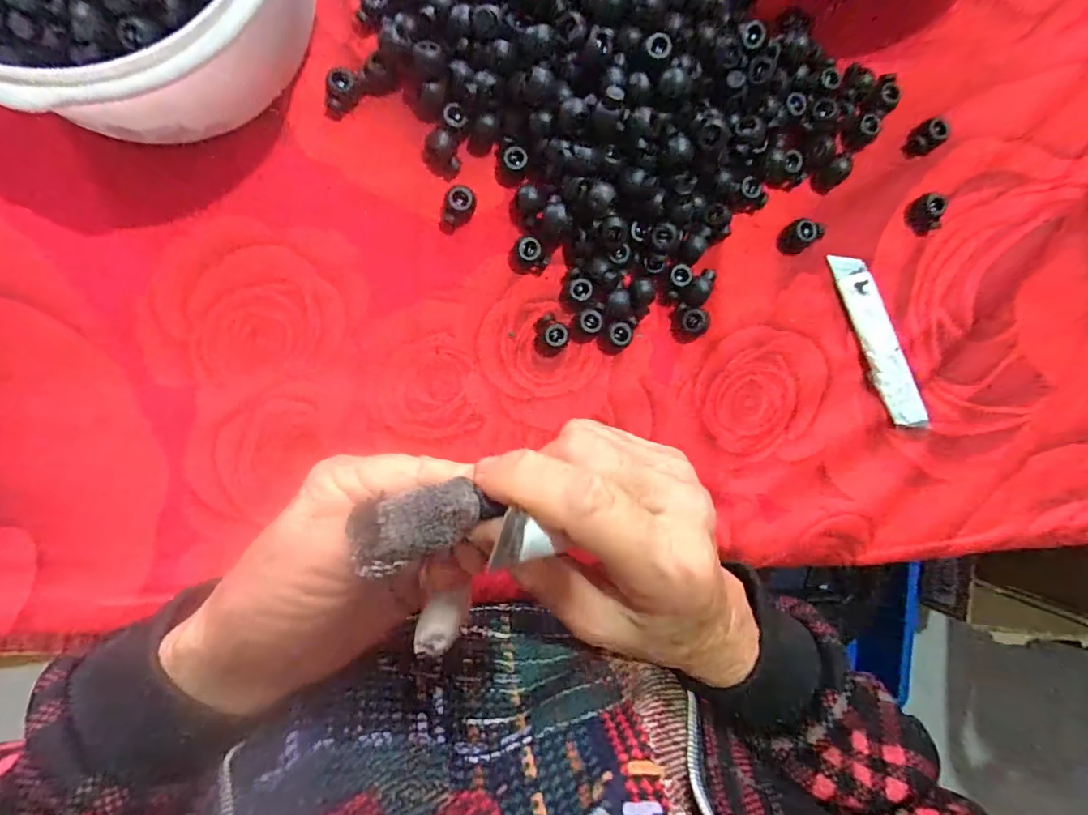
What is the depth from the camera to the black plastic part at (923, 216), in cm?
28.7
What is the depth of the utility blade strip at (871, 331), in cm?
28.8
